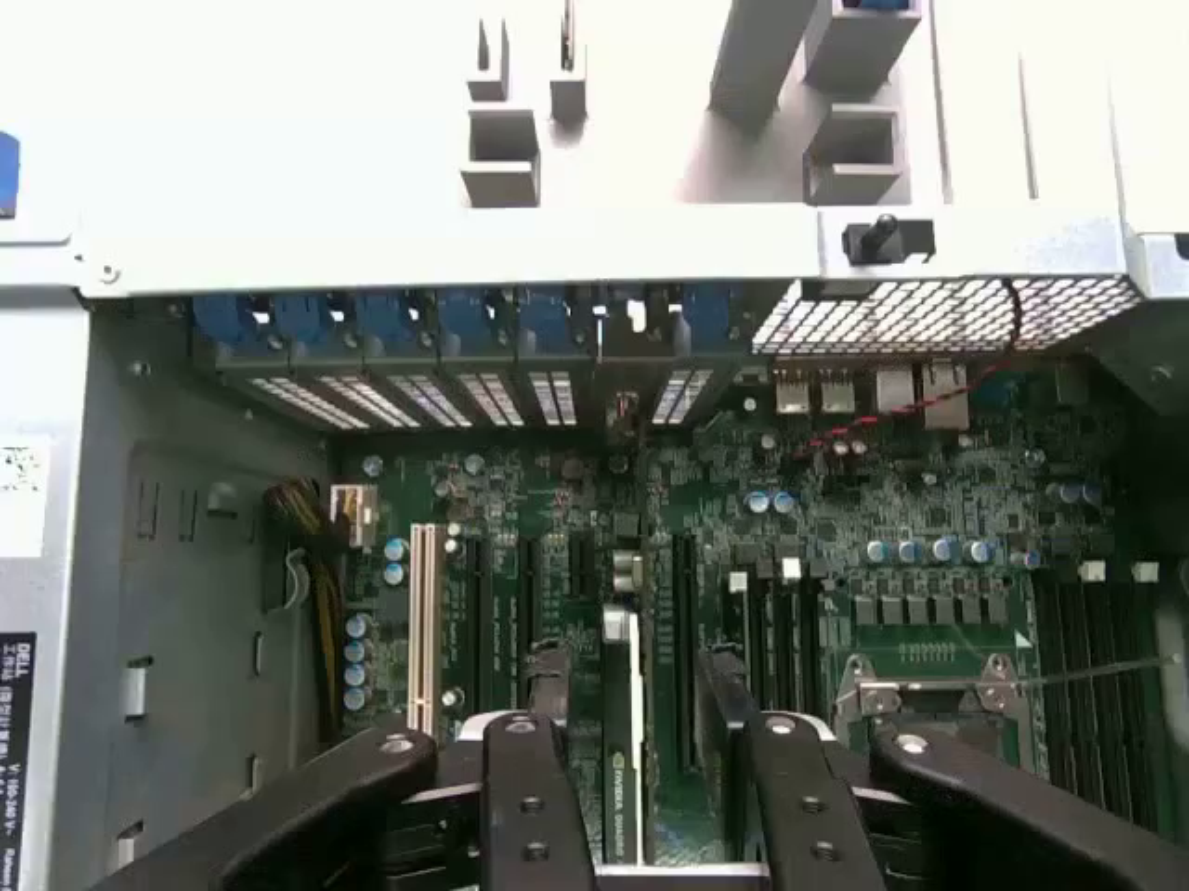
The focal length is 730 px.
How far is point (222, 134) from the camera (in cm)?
33.8
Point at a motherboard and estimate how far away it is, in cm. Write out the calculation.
Location: (931, 567)
Edges: (348, 641), (1147, 589)
Size in the image = sqrt((1147 - 348)**2 + (641 - 589)**2) = 801 px
Real size ~ 31.2 cm
Distance = focal length * real size / size in the image = 730 * 31.2 / 801 = 28.4 cm
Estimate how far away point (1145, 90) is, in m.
0.341
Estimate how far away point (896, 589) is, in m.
0.286
